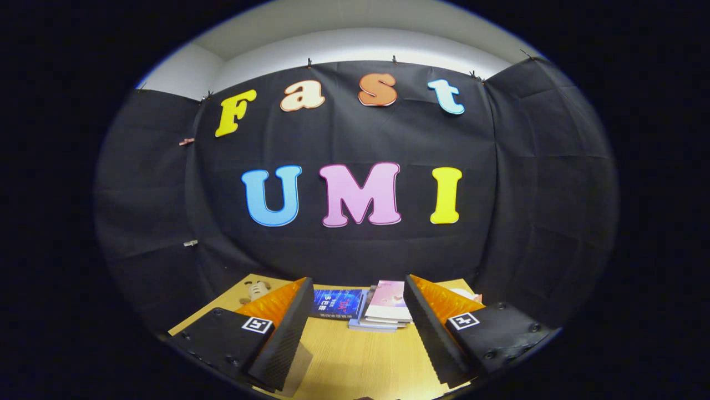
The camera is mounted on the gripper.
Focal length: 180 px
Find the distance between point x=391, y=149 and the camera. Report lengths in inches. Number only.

30.9

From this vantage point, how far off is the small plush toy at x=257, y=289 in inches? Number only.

24.7

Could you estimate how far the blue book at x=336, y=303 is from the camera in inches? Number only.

22.6

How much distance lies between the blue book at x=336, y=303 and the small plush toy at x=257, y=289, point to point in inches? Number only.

14.6

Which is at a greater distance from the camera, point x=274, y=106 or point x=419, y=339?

point x=274, y=106

